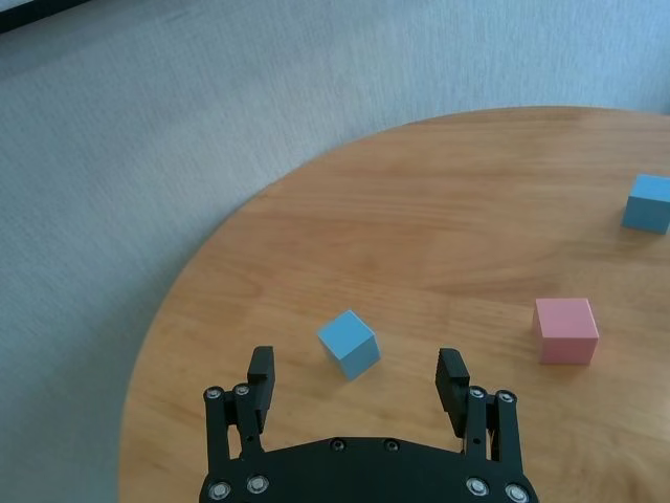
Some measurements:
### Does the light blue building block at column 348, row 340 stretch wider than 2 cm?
yep

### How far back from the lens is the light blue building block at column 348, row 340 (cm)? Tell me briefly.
28.1 cm from the camera.

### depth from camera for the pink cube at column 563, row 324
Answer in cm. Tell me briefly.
Maybe 24.8 cm.

